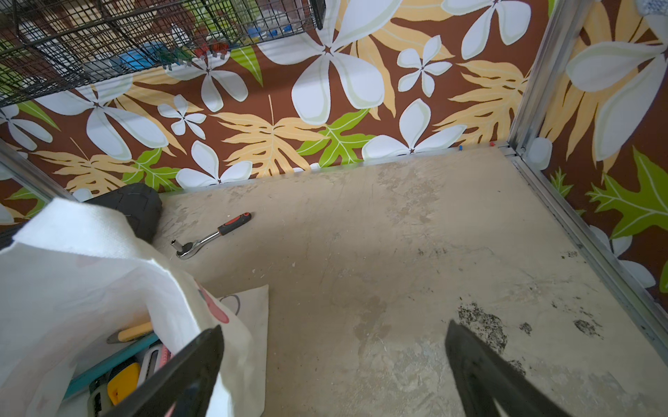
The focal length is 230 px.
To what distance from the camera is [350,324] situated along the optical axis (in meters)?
0.31

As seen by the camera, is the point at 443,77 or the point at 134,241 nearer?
the point at 134,241

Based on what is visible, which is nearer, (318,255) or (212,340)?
(212,340)

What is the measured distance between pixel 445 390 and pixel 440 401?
0.039 feet

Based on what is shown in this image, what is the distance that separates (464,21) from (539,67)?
0.16 metres

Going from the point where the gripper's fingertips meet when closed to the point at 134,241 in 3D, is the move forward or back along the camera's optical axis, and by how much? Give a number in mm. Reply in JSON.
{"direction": "forward", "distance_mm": 36}

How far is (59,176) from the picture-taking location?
0.64m

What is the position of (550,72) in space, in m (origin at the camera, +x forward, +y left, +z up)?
(0.408, -0.381, 0.220)

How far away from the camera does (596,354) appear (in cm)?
24.8

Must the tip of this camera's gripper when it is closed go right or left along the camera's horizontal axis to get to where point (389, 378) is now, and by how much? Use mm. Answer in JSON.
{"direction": "right", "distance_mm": 65}

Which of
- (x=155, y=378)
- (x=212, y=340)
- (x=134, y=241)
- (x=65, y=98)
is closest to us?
(x=155, y=378)

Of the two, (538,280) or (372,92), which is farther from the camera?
(372,92)

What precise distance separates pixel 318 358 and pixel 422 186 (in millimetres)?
331

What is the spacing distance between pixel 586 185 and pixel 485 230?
0.636 ft

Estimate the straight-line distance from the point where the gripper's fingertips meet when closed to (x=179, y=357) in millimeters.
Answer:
54

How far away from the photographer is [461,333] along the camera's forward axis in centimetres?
8.7

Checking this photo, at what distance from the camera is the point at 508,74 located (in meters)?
0.44

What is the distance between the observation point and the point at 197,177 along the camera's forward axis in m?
0.63

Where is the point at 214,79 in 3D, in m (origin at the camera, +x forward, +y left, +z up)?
(0.459, 0.232, 0.236)

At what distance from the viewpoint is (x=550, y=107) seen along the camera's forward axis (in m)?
0.45

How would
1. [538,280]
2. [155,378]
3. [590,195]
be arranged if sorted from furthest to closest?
[590,195]
[538,280]
[155,378]

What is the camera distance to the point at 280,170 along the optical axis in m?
0.60

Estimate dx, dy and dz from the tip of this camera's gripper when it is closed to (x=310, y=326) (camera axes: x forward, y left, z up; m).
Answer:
(0.227, 0.030, -0.102)

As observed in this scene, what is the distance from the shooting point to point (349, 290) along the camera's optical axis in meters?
0.34

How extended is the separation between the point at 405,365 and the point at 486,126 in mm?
477

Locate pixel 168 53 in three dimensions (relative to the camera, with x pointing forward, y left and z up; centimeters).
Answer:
(30.1, 21.2, 18.5)

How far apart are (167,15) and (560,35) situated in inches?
24.99
